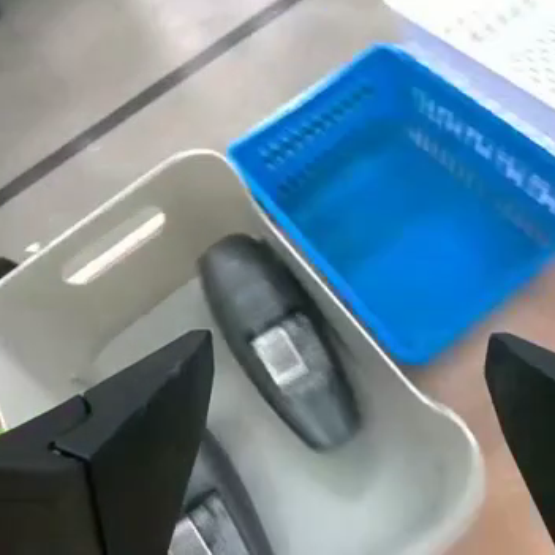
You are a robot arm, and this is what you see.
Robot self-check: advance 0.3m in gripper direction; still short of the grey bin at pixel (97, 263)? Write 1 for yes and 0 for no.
0
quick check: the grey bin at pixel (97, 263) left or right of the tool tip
left
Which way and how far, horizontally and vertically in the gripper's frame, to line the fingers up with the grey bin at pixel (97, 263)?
0.120m to the left and 0.031m down
